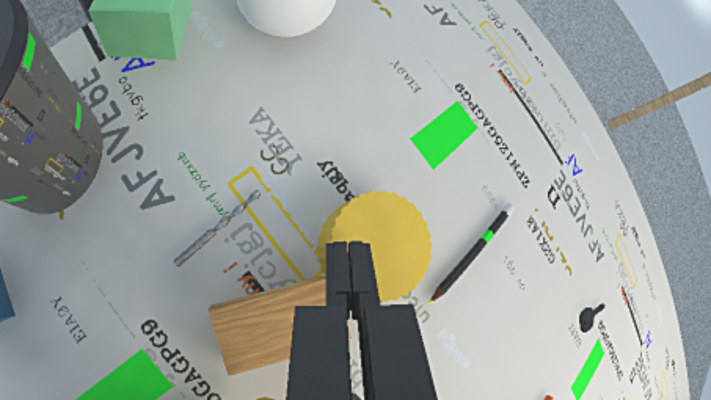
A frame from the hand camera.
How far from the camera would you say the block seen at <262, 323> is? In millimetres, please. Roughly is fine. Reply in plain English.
The range from the camera to the block seen at <262, 323> is 158 millimeters.
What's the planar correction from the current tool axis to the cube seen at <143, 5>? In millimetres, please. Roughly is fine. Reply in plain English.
You point straight at the cube seen at <143, 5> after moving 109 millimeters left and 125 millimeters up.
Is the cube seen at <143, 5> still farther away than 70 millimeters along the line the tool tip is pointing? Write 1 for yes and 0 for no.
0
